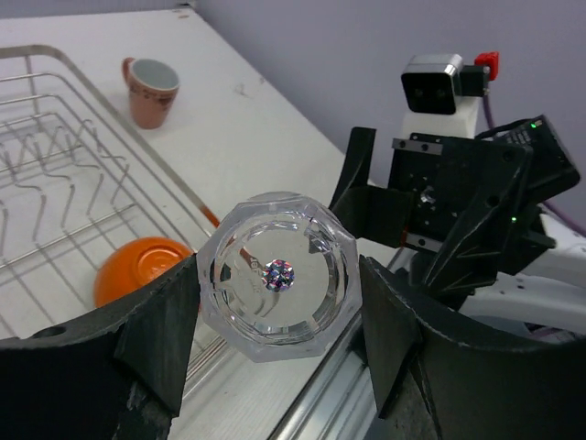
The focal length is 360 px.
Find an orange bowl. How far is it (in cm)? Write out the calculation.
Pixel: (143, 258)
Opposite edges: (94, 292), (172, 240)
Size in the image = √((172 − 94)² + (292 − 240)²) = 94 px
Physical size ≈ 9.1 cm
Distance = focal length × physical size / size in the image = 360 × 9.1 / 94 = 34.9 cm
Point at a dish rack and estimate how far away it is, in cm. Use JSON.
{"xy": [86, 188], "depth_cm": 45.3}
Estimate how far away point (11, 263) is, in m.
0.368
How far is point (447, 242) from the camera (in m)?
0.233
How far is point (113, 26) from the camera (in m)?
0.648
